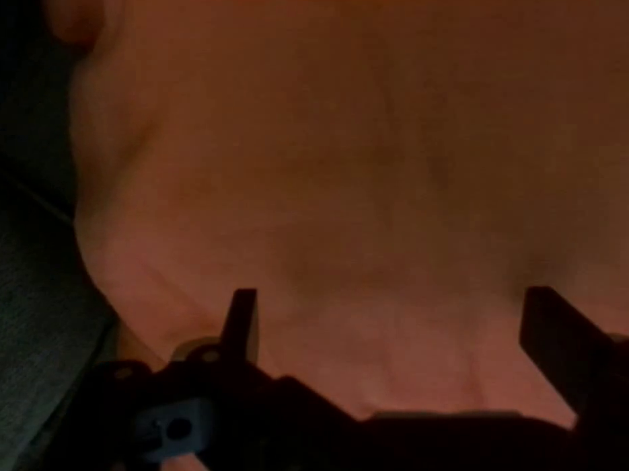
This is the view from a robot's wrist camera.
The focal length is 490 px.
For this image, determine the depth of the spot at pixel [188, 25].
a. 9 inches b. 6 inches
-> b.
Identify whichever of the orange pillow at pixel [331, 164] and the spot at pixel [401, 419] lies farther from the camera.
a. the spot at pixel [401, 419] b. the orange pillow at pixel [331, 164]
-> b.
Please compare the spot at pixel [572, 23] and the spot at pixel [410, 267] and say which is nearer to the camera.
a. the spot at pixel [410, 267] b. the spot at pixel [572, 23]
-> b.
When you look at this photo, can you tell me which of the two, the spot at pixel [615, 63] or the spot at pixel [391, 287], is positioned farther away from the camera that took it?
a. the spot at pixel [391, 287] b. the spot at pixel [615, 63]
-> a.
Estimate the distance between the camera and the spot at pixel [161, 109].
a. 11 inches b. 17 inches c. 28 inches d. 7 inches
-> d.
